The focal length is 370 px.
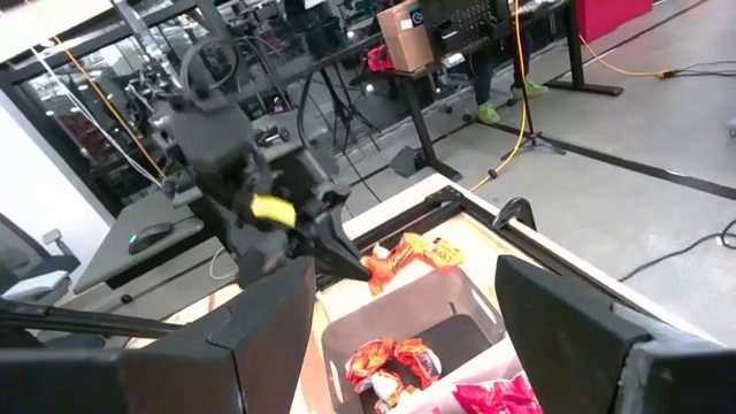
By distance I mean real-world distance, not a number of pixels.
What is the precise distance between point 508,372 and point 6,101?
3.710 meters

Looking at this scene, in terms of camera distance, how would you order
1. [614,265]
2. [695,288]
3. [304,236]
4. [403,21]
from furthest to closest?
[403,21]
[614,265]
[695,288]
[304,236]

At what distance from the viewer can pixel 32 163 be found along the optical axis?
8.901 feet

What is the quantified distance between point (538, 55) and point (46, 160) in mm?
4516

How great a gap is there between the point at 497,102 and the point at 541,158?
1025mm

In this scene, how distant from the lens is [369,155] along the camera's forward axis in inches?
137.72

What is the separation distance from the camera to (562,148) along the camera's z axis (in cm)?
240.6

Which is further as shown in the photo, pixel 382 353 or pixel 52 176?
pixel 52 176

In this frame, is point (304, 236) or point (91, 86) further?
point (91, 86)

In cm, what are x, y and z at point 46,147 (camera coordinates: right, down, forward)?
(-250.7, -45.4, 281.7)

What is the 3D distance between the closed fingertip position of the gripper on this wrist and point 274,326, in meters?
0.047

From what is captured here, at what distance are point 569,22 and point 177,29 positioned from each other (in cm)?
307.7

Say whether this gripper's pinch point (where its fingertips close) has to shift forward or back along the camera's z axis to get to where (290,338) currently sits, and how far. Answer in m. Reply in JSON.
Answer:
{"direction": "back", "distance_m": 0.027}

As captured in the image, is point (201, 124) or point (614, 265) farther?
point (614, 265)

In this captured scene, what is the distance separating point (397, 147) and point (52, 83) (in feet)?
8.994

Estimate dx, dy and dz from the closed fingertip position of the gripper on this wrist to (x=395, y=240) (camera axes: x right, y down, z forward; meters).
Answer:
(0.027, 0.045, 0.593)

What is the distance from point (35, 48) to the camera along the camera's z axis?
2.644 m

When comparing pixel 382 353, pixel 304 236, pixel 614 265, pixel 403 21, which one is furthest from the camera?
pixel 403 21

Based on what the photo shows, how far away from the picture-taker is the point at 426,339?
0.497m

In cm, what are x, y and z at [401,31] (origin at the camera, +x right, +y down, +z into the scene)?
(15.6, -102.6, 217.2)

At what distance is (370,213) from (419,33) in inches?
67.79

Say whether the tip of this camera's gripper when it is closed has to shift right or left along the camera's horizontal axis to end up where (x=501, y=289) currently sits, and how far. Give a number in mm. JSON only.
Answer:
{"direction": "right", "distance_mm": 24}

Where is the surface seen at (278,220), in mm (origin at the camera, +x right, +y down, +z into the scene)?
(-91, 12, 355)

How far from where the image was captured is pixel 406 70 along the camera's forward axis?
7.654ft

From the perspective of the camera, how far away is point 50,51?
2.674m

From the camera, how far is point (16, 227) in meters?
2.472

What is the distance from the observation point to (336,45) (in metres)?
3.300
